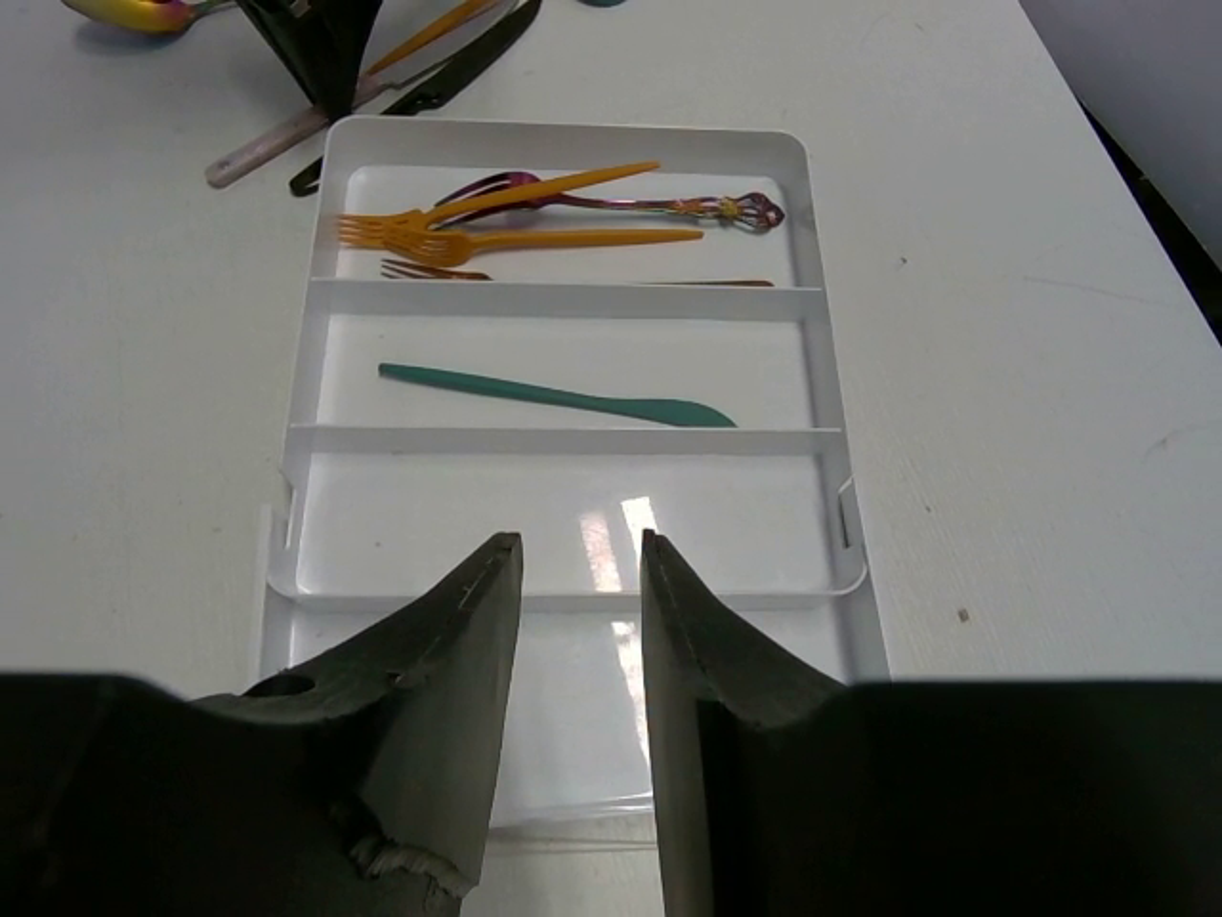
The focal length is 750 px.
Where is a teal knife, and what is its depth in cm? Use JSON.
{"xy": [556, 396], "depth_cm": 38.9}
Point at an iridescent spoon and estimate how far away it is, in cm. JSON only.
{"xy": [716, 209], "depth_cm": 43.5}
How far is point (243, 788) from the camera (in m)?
0.046
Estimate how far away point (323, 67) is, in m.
0.404
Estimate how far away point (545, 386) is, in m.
0.393
